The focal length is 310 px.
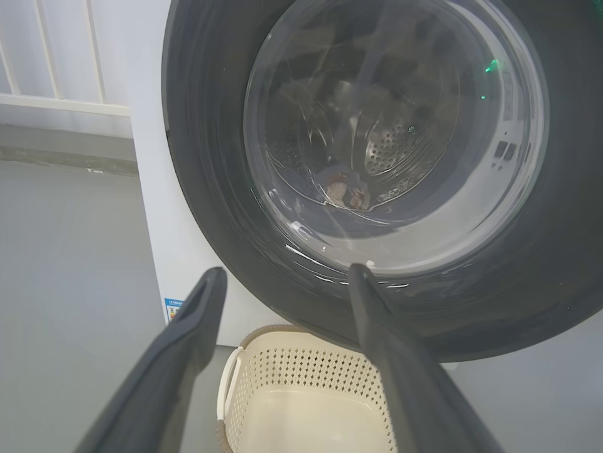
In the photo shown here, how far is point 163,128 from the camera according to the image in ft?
1.236

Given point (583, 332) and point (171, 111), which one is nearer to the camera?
point (171, 111)

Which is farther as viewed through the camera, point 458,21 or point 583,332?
point 583,332

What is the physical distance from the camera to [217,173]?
38.3 centimetres

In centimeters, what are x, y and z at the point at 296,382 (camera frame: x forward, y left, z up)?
(56.4, 1.0, -28.7)

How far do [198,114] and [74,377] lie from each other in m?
0.529

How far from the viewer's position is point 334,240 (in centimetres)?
47.4

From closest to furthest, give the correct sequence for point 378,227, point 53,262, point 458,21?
point 458,21, point 378,227, point 53,262

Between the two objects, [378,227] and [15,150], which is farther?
[15,150]

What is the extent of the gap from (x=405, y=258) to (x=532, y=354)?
49.0cm

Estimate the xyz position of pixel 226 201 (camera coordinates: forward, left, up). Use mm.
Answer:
(399, 99, 33)

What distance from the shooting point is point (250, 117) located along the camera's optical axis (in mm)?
353

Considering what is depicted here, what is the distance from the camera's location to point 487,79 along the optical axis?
357mm

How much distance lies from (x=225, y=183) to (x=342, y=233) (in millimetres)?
195

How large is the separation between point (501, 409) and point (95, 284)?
0.898 meters

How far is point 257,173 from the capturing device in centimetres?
40.1

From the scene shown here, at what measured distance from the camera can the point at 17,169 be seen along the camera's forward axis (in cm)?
100.0

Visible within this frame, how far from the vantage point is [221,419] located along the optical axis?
0.371 metres

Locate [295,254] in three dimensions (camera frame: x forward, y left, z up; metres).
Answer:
(0.435, 0.008, -0.040)

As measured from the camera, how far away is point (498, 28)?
0.313 m

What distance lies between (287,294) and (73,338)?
1.588 ft

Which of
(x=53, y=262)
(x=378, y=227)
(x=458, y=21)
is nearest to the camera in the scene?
(x=458, y=21)

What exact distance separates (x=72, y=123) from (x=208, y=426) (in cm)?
112.9
